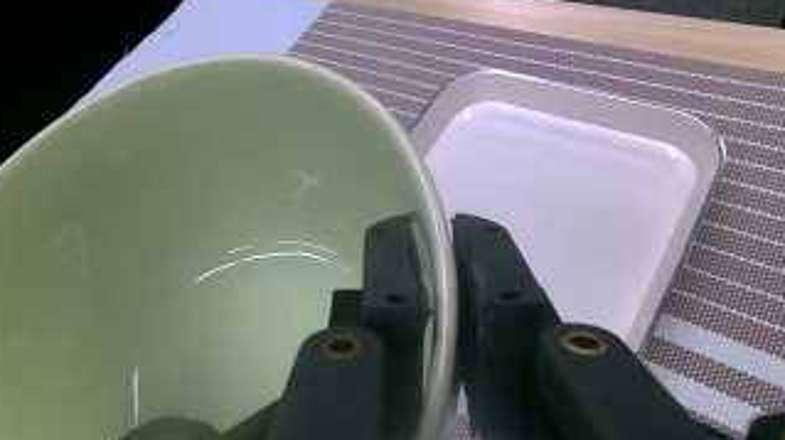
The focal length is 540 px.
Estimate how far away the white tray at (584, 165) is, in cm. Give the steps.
Actual span ≈ 15.3 cm
Edge pixels: (414, 129), (687, 242)
Span in pixels = √((687 − 414)² + (242 − 129)²) = 295 px
Depth = focal length × actual span / span in pixels = 540 × 15.3 / 295 = 28.0 cm
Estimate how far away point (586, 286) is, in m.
0.242
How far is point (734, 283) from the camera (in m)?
0.226
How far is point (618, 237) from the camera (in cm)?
25.0
